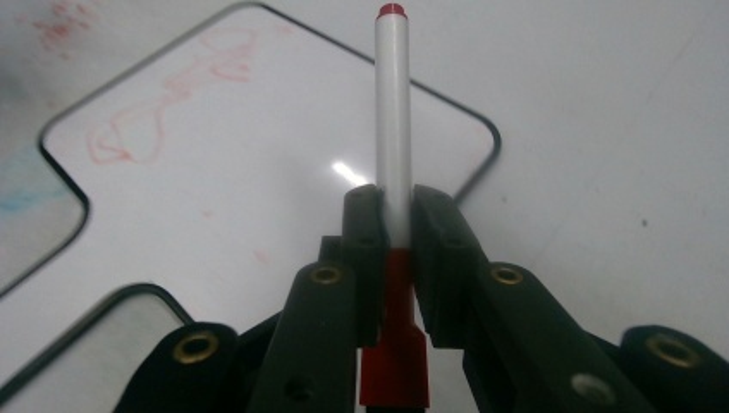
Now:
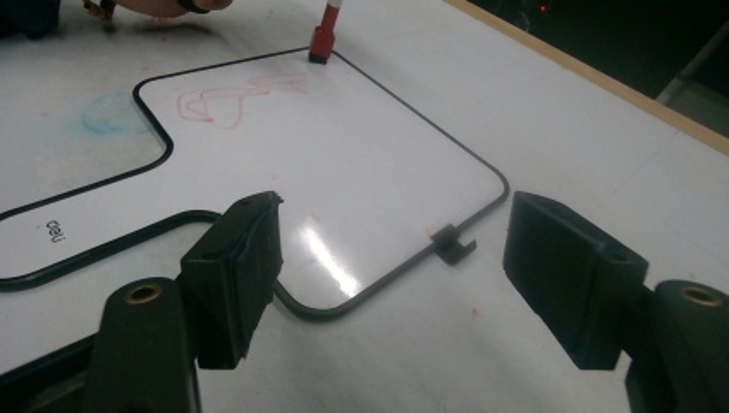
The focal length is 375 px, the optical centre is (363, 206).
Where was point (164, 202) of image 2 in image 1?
[90, 284]
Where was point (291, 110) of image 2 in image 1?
[217, 111]
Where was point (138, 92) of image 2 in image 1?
[43, 142]
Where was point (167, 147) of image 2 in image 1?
[85, 207]
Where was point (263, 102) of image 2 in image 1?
[184, 109]
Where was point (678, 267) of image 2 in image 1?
out of view
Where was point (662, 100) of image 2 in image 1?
out of view
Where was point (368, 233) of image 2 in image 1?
hidden
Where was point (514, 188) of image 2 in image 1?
[509, 135]
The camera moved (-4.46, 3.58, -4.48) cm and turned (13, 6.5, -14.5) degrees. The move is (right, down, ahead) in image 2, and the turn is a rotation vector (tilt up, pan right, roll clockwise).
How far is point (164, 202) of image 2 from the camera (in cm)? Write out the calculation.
Match in image 1: (90, 284)
Lens distortion: small
With the camera's turn undone = (90, 284) rotated by (-13, -6.5, 14.5) degrees = (-25, 300)
Shift in x = -25 - 164 = -189 px
Pixels from centre = -25 - 363 = -388 px
Depth = (focal length · move right - pixels from centre · move ahead) / shift = (375 · (-4.46) - (-388) · (-4.48)) / (-189) = (-1672.5 - 1738.24) / (-189) = -3410.74 / (-189) = 18.0 cm
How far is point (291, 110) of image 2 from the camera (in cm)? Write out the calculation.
Match in image 1: (217, 111)
Lens distortion: small
With the camera's turn undone = (217, 111) rotated by (-13, -6.5, 14.5) degrees = (192, 156)
Shift in x = 192 - 291 = -99 px
Pixels from centre = 192 - 363 = -171 px
Depth = (focal length · move right - pixels from centre · move ahead) / shift = (375 · (-4.46) - (-171) · (-4.48)) / (-99) = (-1672.5 - 766.08) / (-99) = -2438.58 / (-99) = 24.6 cm
